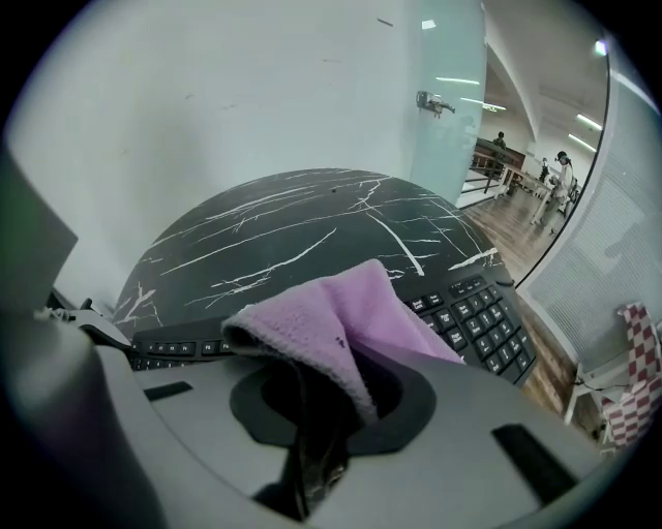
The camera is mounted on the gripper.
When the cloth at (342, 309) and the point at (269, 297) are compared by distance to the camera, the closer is the cloth at (342, 309).
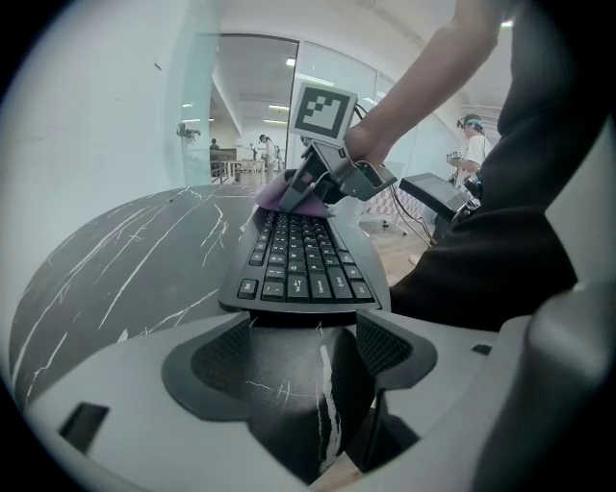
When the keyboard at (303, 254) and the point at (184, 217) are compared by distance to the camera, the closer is the keyboard at (303, 254).
